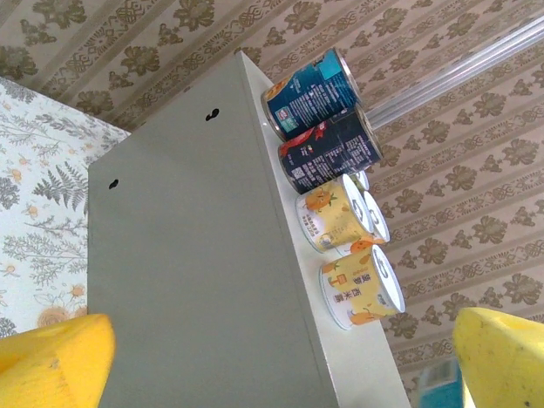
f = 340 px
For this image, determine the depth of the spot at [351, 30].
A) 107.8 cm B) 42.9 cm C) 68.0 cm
C
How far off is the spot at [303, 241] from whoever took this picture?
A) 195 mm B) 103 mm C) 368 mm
C
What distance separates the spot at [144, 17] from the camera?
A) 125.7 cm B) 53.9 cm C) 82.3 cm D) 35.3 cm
B
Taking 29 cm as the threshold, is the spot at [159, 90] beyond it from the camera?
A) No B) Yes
B
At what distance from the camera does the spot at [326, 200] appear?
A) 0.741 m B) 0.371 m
B
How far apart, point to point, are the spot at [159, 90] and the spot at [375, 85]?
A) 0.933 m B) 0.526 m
B
